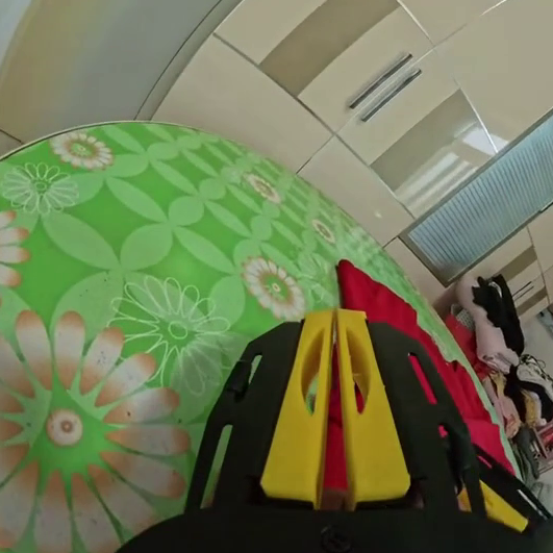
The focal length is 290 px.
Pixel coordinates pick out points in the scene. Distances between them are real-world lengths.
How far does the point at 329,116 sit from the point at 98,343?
0.949 meters

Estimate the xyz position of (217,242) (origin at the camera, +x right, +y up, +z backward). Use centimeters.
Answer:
(-6.3, 3.6, -30.8)

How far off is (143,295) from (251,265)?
14.1 centimetres

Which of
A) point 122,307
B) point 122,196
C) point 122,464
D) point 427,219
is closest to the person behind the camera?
point 122,464

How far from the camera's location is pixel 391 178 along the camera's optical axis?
3.326 feet

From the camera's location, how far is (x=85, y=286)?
17.5 cm

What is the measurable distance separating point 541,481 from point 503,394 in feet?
2.478

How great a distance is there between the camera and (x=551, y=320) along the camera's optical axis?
167.5 cm

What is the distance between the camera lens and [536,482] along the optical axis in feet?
3.496

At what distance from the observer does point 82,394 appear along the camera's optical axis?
13.2cm

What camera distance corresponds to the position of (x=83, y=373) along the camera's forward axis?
0.458 ft

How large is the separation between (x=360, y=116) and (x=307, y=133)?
185mm

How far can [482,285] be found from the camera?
1251mm

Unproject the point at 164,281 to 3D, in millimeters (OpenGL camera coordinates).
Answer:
(-89, -3, -225)

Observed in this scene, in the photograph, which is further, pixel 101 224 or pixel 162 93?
pixel 162 93

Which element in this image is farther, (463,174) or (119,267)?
(463,174)

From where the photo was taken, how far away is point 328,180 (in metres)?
1.019

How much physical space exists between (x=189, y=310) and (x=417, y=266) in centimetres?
129.0

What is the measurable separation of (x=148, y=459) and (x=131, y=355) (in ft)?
0.208

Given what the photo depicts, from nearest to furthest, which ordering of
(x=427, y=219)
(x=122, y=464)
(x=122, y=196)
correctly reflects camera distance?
(x=122, y=464), (x=122, y=196), (x=427, y=219)

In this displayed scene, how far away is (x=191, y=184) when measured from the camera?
1.152 ft

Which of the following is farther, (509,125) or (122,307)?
(509,125)

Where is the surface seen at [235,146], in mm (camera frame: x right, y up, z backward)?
(-87, 263, -570)
